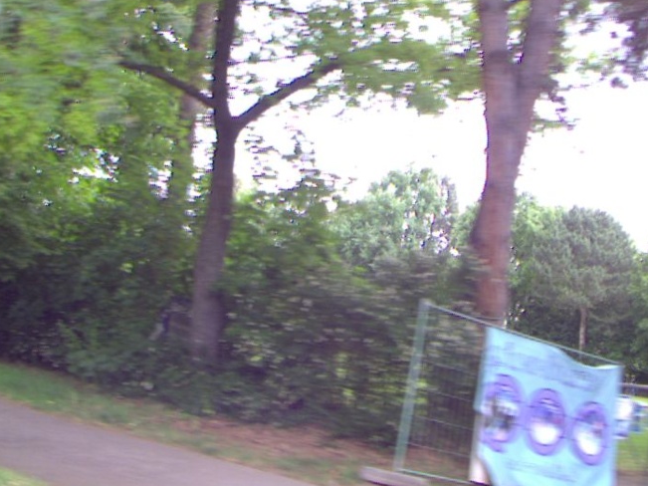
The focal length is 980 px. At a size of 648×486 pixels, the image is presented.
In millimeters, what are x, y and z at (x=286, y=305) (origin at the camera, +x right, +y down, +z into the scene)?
(-525, 805, 13120)

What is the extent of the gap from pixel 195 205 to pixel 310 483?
6122 millimetres

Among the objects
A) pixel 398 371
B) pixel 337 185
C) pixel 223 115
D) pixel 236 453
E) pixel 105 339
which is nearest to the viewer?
pixel 236 453

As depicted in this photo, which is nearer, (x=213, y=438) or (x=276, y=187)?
(x=213, y=438)

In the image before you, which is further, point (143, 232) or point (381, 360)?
point (143, 232)

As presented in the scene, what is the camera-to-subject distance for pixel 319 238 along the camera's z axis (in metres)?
14.6

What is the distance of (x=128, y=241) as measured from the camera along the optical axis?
52.5ft

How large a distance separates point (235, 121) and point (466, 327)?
455cm

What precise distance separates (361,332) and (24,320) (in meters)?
8.02

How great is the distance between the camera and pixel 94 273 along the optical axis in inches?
666

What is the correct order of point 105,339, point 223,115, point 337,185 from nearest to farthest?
point 223,115
point 337,185
point 105,339

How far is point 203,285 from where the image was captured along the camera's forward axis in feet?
47.0

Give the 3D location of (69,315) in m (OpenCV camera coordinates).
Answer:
(-4.56, 1.25, 17.41)

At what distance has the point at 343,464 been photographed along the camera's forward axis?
36.5 feet

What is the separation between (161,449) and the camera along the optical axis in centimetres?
1053

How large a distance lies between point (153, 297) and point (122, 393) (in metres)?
2.05

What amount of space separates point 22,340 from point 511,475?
10489 millimetres

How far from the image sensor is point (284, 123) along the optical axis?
1358cm

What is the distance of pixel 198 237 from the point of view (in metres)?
17.7

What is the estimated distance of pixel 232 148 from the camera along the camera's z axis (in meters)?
13.9

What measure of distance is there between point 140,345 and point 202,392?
4.79 ft

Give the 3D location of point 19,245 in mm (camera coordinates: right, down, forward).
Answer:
(-5221, 55, 16734)
